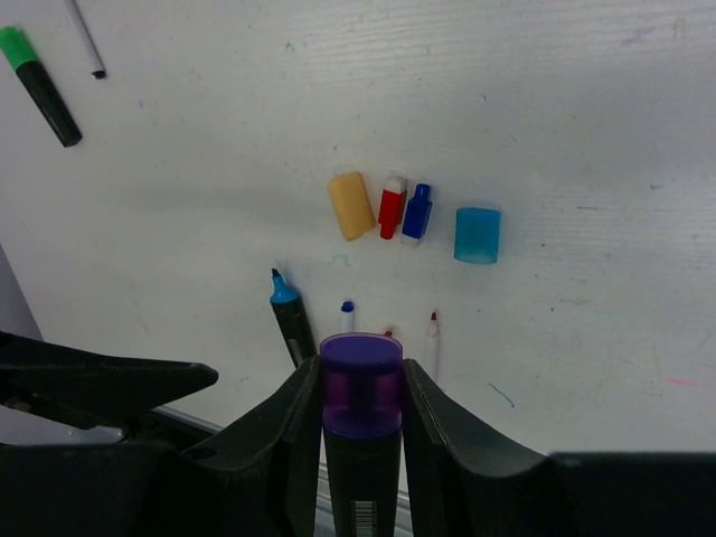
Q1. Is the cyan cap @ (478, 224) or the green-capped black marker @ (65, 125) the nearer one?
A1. The cyan cap

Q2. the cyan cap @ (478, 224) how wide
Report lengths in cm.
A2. 2.5 cm

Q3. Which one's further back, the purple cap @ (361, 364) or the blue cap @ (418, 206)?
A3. The blue cap

